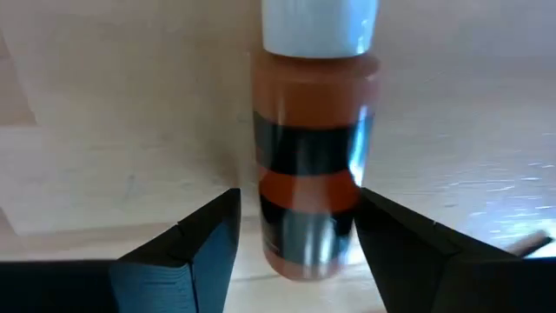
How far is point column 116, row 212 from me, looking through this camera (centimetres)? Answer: approx. 10.7 cm
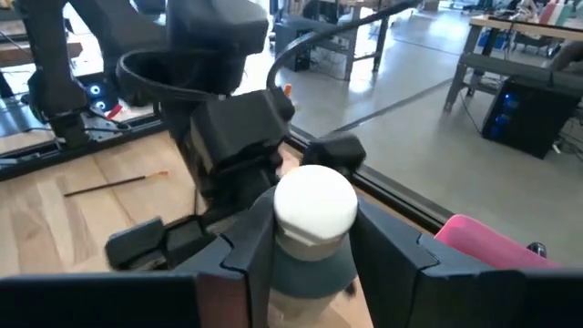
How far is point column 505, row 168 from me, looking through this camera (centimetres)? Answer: approx. 208.0 cm
